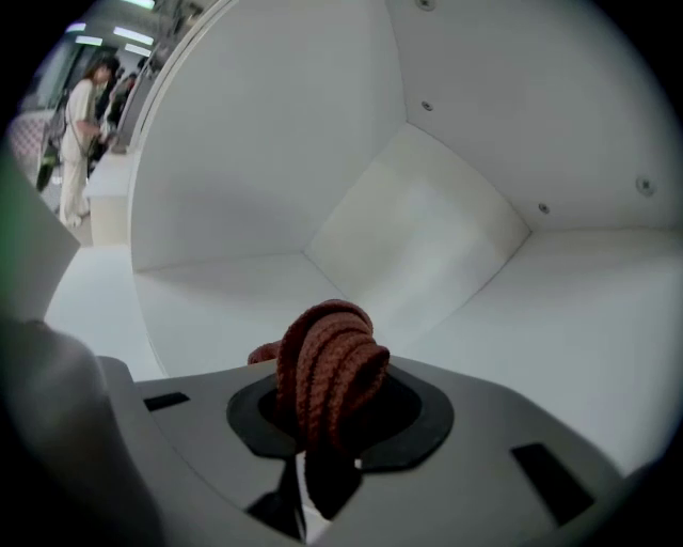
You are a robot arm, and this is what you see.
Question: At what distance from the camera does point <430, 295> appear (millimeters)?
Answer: roughly 226 mm

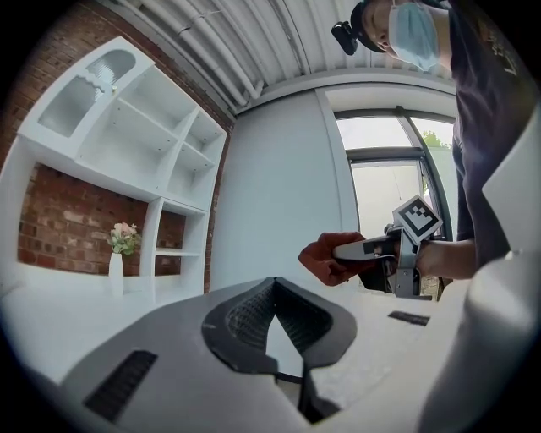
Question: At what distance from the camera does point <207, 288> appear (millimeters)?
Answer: roughly 995 mm

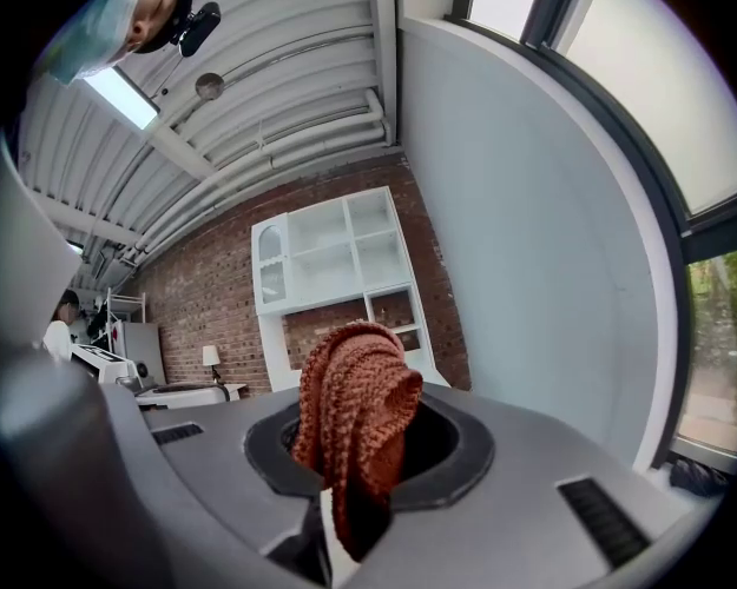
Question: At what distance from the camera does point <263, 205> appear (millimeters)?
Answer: roughly 1549 mm

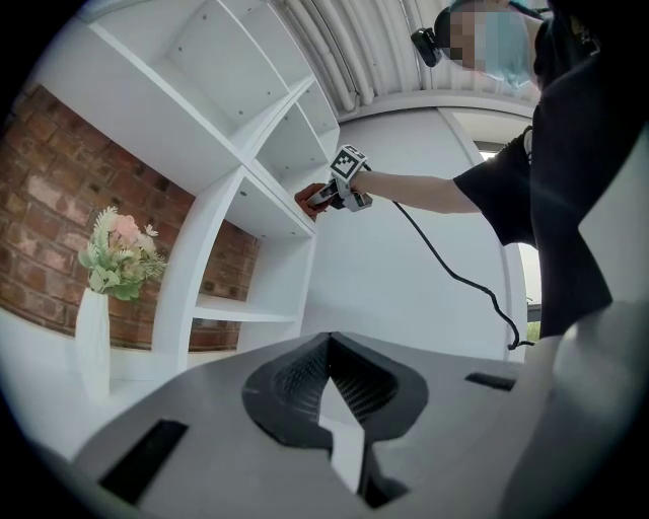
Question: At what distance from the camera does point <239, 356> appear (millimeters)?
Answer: roughly 68 mm

